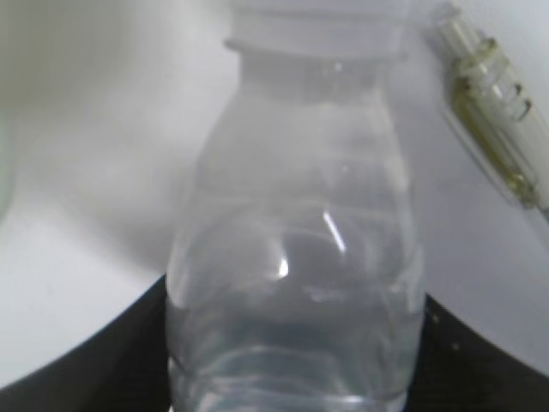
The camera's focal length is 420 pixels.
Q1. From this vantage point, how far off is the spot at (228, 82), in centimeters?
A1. 11.3 cm.

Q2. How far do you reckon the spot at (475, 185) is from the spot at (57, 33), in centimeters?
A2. 12.0 cm.

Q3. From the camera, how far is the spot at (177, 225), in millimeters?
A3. 132 mm.

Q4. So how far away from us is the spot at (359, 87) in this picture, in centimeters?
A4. 11.4 cm.

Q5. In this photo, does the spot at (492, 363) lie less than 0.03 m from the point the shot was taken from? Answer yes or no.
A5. No.

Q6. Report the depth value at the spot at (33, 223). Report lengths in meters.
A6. 0.133 m.

